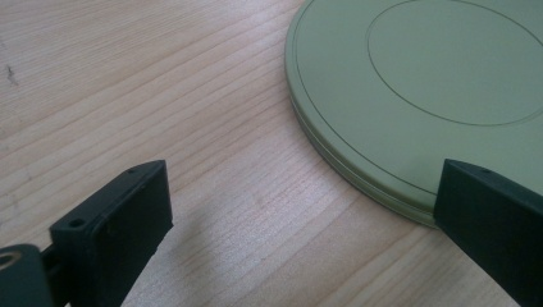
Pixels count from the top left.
1. Where along the depth axis is the point at (519, 211), counting from the camera (inches)?
2.4 inches
2. Between the point at (72, 142) and the point at (109, 53), what's closest to the camera?
the point at (72, 142)
3. Tell me whether the point at (77, 169) is closer to the camera than the point at (53, 15). Reply YES or NO.
YES
